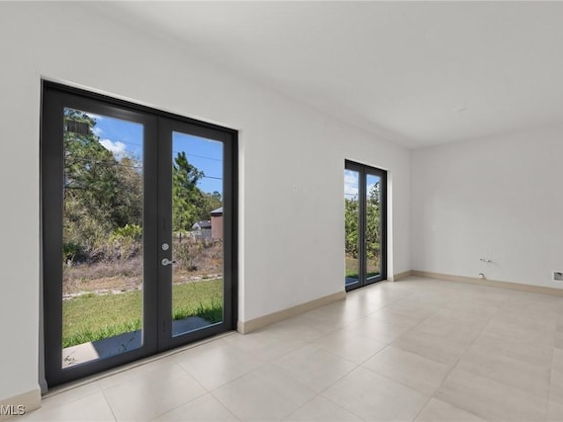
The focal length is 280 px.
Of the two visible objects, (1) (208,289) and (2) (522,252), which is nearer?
(1) (208,289)

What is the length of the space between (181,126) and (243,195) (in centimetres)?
99

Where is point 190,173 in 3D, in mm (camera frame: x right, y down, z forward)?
(-982, -402, 2970)

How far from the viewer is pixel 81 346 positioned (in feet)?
7.57

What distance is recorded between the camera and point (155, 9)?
218 centimetres

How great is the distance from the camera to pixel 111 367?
2.40m

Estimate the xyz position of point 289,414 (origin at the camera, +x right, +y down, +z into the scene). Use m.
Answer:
(0.05, 1.38, 1.90)

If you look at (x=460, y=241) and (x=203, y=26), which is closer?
(x=203, y=26)

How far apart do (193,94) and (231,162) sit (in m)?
0.84

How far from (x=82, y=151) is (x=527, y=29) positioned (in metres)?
3.91

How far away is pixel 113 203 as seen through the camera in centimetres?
244

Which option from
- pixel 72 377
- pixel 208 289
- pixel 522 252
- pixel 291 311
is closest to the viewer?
pixel 72 377

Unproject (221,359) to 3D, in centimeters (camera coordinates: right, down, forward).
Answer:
(-57, 140, 262)

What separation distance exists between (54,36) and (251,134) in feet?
6.25

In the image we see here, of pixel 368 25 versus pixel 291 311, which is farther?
pixel 291 311

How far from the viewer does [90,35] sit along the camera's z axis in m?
2.19

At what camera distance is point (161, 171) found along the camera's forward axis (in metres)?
2.71

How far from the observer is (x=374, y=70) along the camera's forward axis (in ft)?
10.3

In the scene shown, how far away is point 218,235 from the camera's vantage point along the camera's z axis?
3.19 metres

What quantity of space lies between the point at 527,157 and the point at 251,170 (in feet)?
17.1

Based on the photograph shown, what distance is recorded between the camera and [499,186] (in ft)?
18.1

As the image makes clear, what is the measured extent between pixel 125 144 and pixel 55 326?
1591mm

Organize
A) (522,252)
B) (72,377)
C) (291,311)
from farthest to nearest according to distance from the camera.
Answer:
(522,252) > (291,311) > (72,377)
